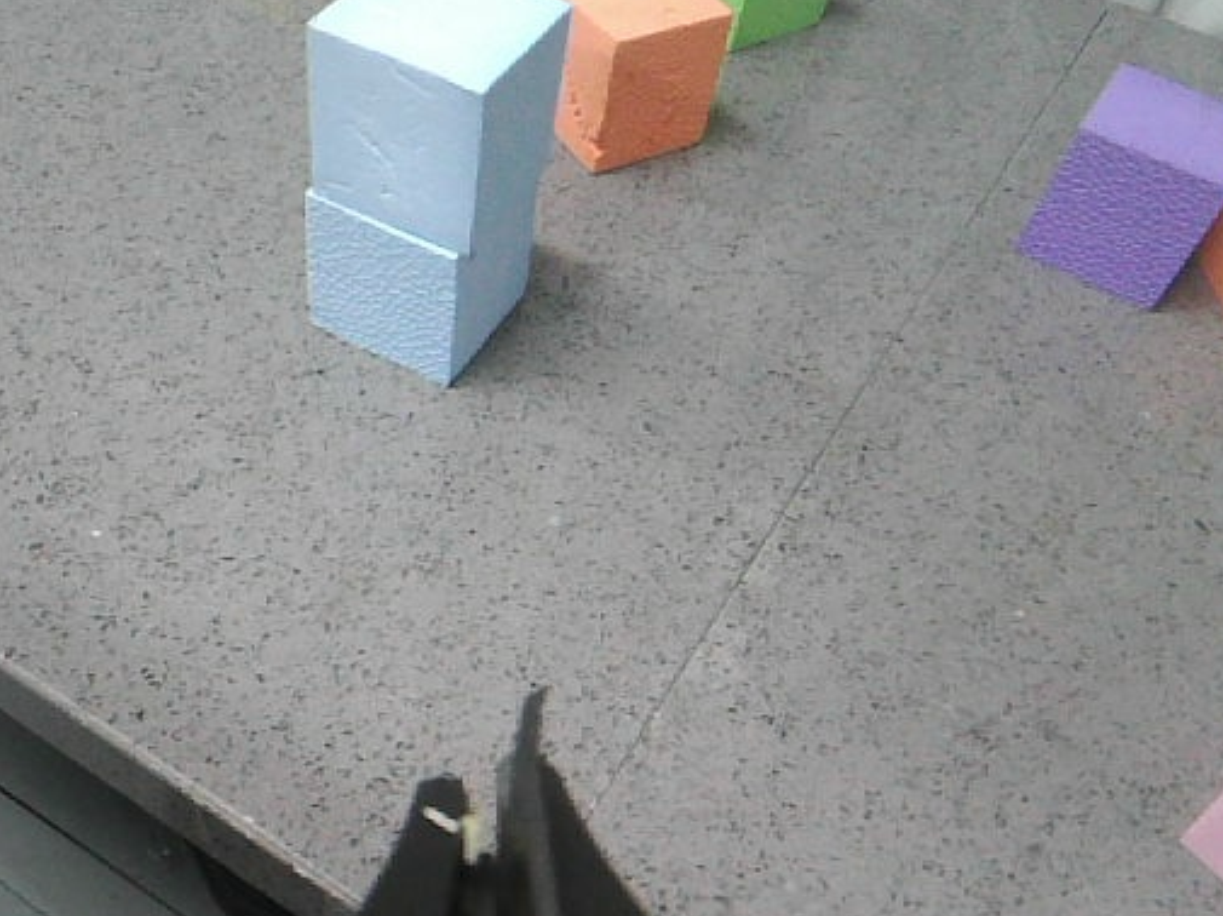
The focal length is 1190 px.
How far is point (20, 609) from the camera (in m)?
0.360
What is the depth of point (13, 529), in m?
0.377
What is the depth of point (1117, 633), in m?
0.389
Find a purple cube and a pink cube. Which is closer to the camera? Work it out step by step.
Purple cube: at (1158, 156), depth: about 45.3 cm
Pink cube: at (1221, 834), depth: about 33.3 cm
Compare the depths: 33.3 < 45.3
Answer: pink cube
